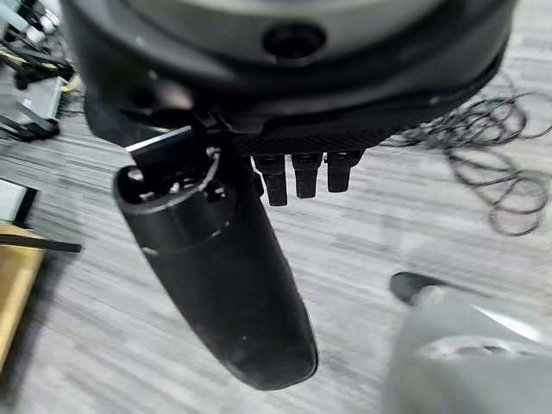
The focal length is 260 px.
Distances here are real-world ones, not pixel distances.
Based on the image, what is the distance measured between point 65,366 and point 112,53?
1.053m

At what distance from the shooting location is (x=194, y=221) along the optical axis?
0.056 metres

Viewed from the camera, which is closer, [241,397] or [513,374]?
[513,374]

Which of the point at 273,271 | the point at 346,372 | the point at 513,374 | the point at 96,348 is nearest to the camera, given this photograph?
the point at 273,271

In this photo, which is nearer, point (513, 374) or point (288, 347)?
point (288, 347)

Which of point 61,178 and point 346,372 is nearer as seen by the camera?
point 346,372

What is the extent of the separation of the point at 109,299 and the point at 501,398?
0.894 m

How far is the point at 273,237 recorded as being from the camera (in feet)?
0.257

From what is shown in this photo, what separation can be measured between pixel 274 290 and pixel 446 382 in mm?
234

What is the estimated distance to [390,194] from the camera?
607mm

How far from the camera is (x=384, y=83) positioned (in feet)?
0.149

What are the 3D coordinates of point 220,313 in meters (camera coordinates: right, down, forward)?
(-0.014, 0.025, 0.068)

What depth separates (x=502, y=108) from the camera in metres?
0.581

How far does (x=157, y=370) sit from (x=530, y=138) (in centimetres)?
102.8

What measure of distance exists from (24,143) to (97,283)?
0.730 metres

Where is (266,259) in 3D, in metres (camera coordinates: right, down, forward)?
(-0.002, 0.012, 0.071)

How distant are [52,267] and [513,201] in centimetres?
129.8

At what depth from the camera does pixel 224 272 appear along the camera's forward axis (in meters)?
0.064

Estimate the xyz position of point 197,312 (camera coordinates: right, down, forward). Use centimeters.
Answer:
(-2.0, 2.5, 6.7)

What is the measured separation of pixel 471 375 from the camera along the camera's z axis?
201mm

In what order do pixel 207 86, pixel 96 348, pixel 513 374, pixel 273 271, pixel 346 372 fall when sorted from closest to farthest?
pixel 207 86, pixel 273 271, pixel 513 374, pixel 346 372, pixel 96 348

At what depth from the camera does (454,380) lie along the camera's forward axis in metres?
0.210

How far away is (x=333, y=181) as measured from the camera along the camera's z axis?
0.142 metres
